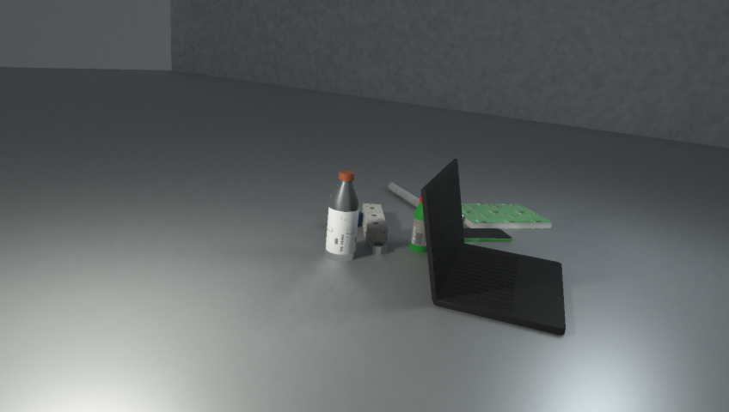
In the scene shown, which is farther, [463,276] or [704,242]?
[704,242]

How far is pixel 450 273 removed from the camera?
0.995 meters

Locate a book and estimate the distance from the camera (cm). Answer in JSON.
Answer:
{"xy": [502, 216], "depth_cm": 137.4}

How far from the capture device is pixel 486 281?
97.3 centimetres

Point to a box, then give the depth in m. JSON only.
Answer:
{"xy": [374, 223], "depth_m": 1.156}

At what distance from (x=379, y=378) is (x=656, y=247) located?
0.964 meters

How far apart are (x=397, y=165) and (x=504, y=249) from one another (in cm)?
86.0

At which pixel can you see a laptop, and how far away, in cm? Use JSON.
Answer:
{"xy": [486, 269], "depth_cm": 103.0}

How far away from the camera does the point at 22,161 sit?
1528mm

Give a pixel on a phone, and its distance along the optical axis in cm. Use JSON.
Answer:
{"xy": [486, 235], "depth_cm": 124.6}

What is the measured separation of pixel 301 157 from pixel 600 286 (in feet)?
3.987

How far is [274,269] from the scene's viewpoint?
96.4cm

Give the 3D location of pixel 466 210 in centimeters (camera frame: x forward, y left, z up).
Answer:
(139.7, -27.5, -1.3)

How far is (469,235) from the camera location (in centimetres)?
123.4

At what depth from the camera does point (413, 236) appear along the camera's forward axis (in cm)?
112.0

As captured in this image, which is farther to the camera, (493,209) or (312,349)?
(493,209)

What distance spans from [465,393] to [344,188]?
46.9cm

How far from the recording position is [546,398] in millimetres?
664

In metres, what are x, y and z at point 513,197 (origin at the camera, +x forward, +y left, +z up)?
(1.663, -0.479, 0.026)

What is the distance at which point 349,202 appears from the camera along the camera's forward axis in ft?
3.275

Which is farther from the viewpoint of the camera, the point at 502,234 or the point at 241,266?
the point at 502,234
